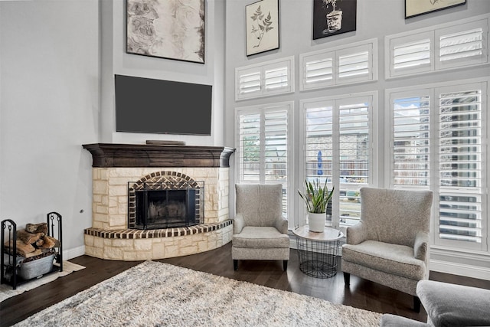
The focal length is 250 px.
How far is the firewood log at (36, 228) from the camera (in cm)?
299.7
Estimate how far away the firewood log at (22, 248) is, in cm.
278.7
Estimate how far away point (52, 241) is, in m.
2.994
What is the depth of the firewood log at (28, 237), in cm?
288.8
